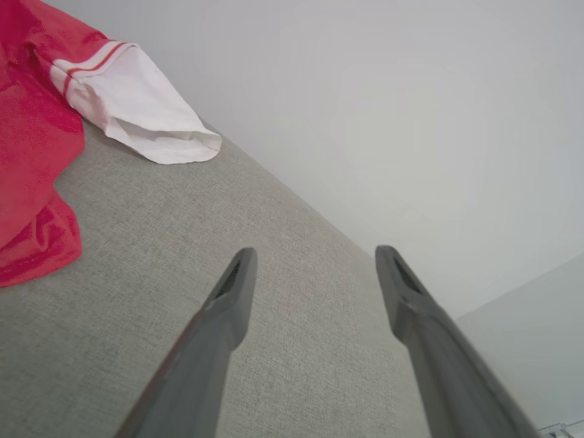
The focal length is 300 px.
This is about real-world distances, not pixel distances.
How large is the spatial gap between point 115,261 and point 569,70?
689 millimetres

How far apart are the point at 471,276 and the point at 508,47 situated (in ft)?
1.655

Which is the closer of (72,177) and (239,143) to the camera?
(72,177)

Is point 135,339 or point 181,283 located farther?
point 181,283

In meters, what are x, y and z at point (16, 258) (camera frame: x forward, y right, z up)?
(0.158, -0.140, -0.020)

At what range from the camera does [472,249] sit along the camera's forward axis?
0.655 m

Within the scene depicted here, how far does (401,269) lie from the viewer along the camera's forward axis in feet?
0.278

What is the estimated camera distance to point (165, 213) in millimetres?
247

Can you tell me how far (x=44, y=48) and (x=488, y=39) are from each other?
0.560 meters

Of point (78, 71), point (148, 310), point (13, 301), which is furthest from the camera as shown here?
point (78, 71)

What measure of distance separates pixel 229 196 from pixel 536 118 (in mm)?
558

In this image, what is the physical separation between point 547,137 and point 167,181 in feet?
2.109

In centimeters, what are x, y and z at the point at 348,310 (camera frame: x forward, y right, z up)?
(31.6, 5.9, -9.7)

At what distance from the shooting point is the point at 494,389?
5.3 centimetres

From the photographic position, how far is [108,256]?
19.8 cm

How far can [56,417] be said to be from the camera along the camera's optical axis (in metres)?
0.143

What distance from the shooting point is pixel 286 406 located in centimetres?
21.1

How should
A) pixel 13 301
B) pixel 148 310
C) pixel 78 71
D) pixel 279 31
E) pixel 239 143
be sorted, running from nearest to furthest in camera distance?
pixel 13 301, pixel 148 310, pixel 78 71, pixel 279 31, pixel 239 143

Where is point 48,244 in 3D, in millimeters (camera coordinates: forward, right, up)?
(171, -133, -14)

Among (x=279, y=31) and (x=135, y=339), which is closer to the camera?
(x=135, y=339)

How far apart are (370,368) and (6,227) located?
288 millimetres

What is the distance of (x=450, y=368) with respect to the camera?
60 mm

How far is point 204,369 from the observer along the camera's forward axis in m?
0.068
